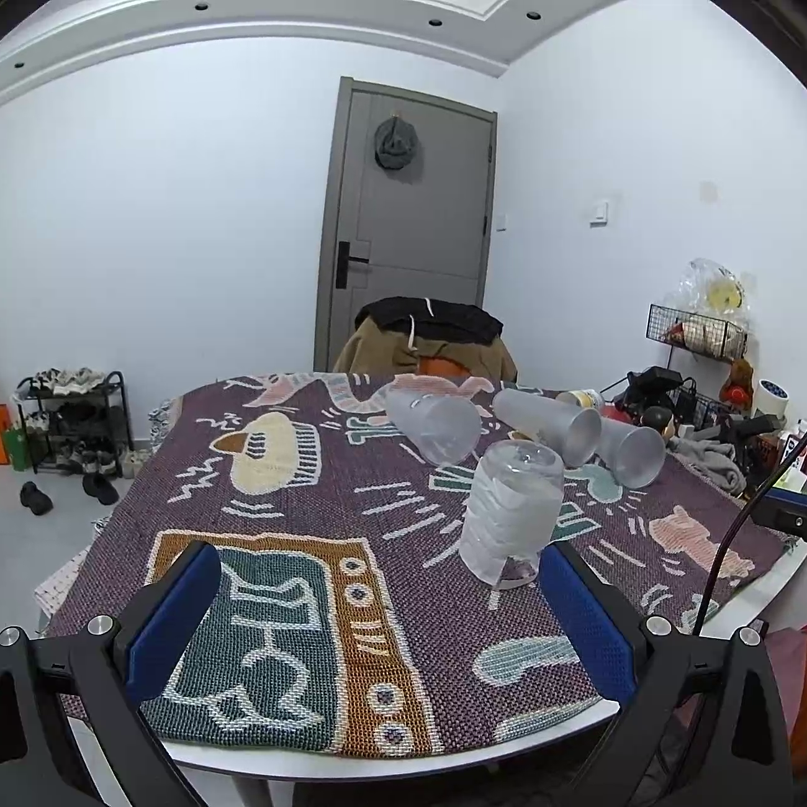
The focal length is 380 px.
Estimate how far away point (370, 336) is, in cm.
123.3
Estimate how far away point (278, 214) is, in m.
1.59
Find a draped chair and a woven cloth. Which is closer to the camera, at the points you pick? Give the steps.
Draped chair: at (430, 343), depth ≈ 129.6 cm
Woven cloth: at (281, 497), depth ≈ 37.0 cm
Comparison: 37.0 < 129.6
Closer: woven cloth
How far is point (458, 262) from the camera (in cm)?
189.5
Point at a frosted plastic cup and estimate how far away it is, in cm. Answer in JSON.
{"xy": [548, 422], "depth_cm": 51.0}
